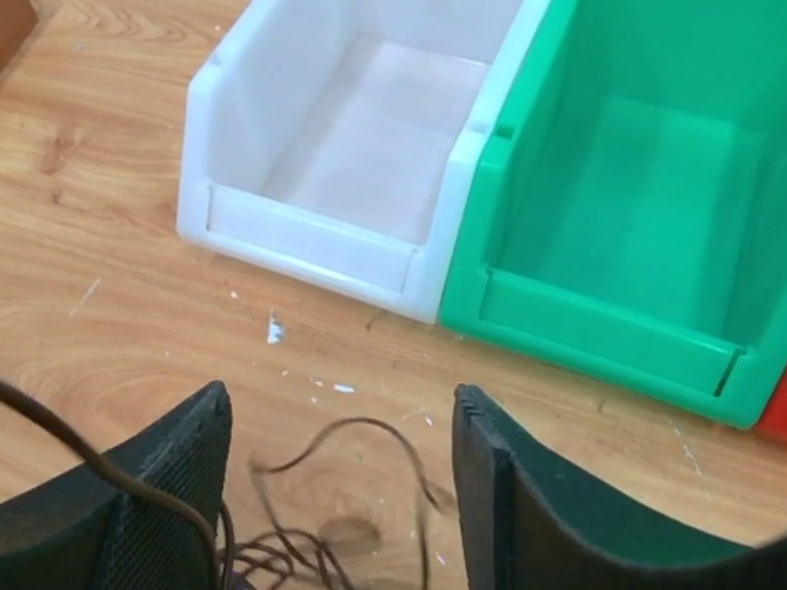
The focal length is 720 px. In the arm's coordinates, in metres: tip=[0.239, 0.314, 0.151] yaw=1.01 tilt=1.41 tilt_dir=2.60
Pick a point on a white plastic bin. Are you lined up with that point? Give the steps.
White plastic bin: pixel (372, 84)
Going straight down, the gripper lands at: (387, 556)
Offset right in the picture ≈ -0.006 m
Offset up in the picture ≈ 0.243 m
Picture right, in the arm's axes = (cos(yaw), sin(yaw)) = (cos(1.01), sin(1.01)) = (0.532, 0.847)
Picture up, in the arm's axes = (-sin(yaw), cos(yaw)) = (-0.847, 0.532)
Move = offset right × picture right + offset up × picture up = -0.006 × (0.532, 0.847) + 0.243 × (-0.847, 0.532) = (-0.209, 0.124) m
New position = tip + move = (0.239, 0.314) + (-0.209, 0.124) = (0.030, 0.438) m
Length of the move = √((-0.209)² + 0.124²) = 0.243 m
Lined up (within 0.02 m)? 0.243 ≥ 0.02, so no
